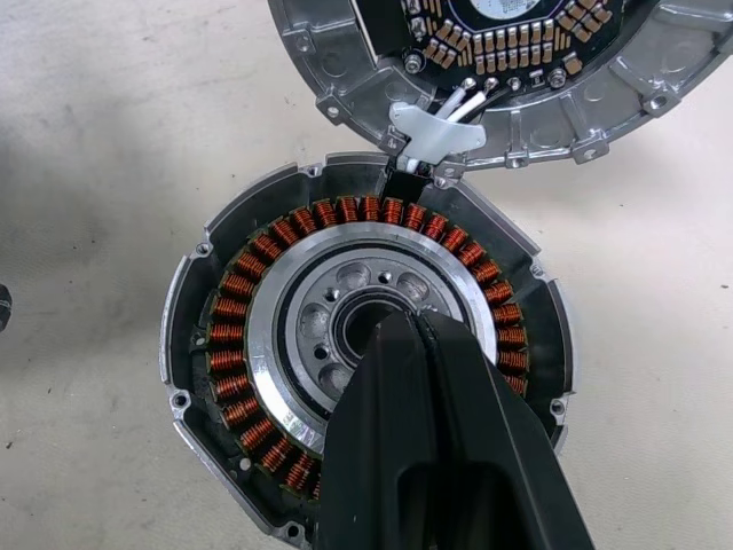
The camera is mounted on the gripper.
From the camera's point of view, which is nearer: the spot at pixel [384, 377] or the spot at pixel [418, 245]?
spot at pixel [384, 377]
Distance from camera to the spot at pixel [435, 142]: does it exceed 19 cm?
No.
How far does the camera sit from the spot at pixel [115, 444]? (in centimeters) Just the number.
11
